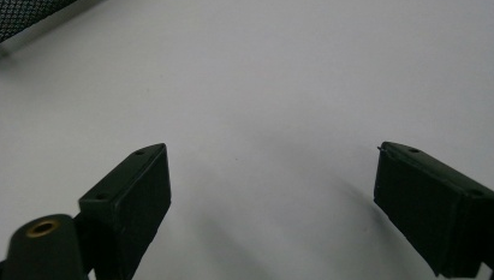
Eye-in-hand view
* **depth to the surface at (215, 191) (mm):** 126
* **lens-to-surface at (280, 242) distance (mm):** 110
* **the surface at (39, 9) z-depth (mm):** 210
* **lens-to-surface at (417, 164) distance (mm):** 74
